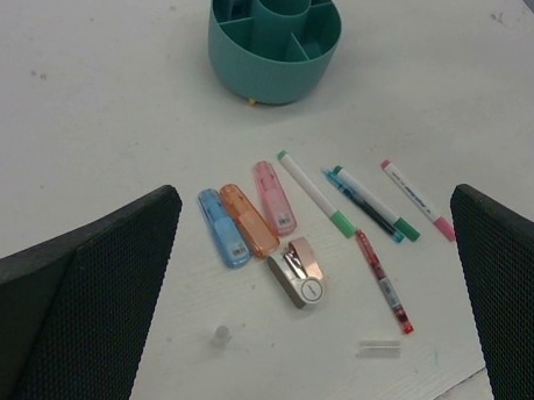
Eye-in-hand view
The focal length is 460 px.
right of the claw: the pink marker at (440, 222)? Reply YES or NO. YES
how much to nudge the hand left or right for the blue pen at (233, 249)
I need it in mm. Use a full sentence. The left-right offset of the blue pen at (233, 249) with respect to the end effector is 89 mm to the left.
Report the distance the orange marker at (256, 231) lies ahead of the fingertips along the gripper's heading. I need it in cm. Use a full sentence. Depth-wise, along the approach, the orange marker at (256, 231) lies in front of the fingers by 15.5 cm.
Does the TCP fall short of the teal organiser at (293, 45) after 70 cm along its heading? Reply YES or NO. NO
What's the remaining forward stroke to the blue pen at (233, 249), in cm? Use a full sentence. Along where the gripper points, the separation between its tips and the blue pen at (233, 249) is 13.4 cm.
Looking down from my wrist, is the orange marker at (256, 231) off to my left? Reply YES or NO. YES
